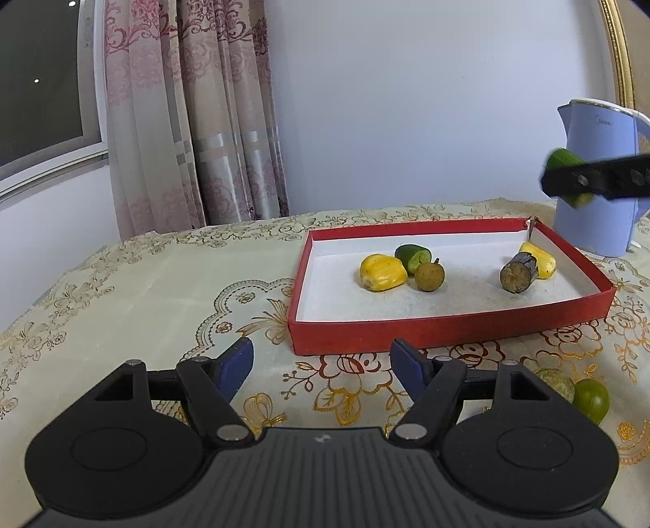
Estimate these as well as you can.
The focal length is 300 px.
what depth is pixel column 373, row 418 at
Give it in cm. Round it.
17 cm

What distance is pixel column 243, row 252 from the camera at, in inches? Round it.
17 in

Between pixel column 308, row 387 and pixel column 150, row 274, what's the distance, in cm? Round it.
32 cm

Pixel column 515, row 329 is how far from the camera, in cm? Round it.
21 cm

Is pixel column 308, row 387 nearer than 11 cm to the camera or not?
no

